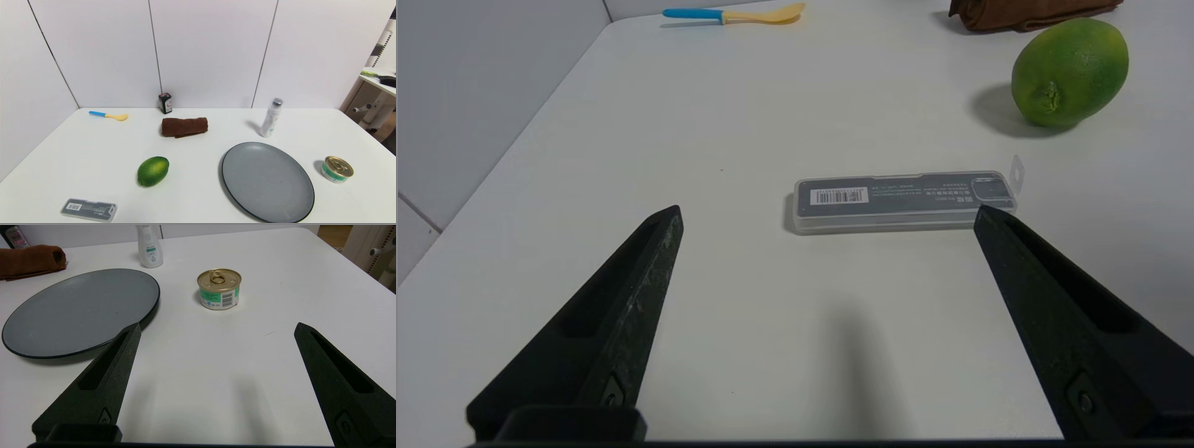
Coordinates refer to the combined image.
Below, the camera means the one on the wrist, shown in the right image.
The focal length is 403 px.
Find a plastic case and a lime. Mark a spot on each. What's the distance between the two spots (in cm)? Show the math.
Plastic case: pixel (904, 200), depth ≈ 22.9 cm
Lime: pixel (1069, 71), depth ≈ 24.5 cm
Difference in the image plane ≈ 13.4 cm
Depth difference = 24.5 − 22.9 = 1.6 cm
Straight-line distance = √(difference in the image plane² + depth difference²) = √(13.4² + 1.6²) = 13.5 cm
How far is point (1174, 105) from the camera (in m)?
0.29
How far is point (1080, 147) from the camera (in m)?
0.27
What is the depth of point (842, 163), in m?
0.28
